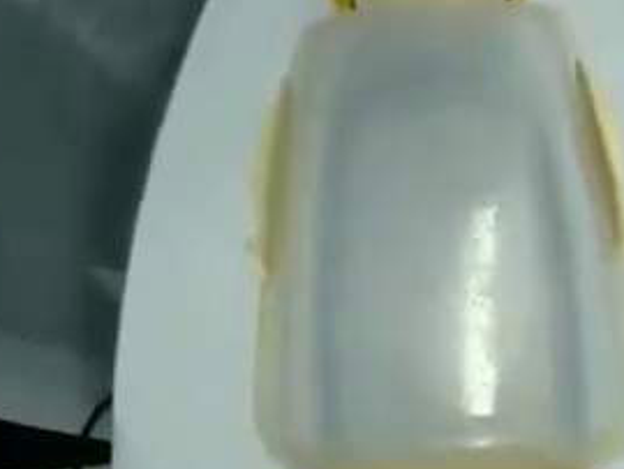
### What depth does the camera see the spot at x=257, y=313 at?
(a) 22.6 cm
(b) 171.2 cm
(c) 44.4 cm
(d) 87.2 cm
a

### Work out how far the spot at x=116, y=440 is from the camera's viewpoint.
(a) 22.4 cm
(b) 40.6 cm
a

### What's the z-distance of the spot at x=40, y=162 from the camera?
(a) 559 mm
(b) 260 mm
b

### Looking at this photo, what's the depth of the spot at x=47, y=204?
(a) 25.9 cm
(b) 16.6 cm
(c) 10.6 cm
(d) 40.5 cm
a

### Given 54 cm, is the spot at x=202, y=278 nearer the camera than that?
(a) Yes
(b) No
a

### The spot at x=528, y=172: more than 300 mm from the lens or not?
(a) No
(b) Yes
a

